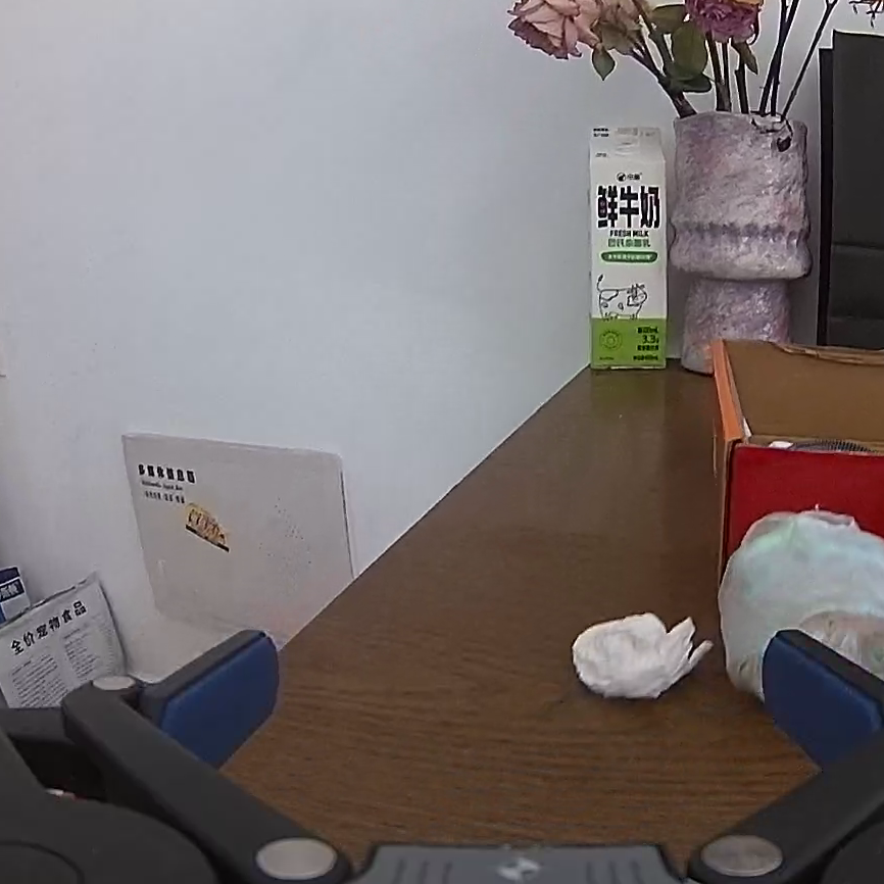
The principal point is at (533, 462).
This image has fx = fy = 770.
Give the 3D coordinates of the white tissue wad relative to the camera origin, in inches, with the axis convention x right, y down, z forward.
(1.5, 2.7, 9.5)

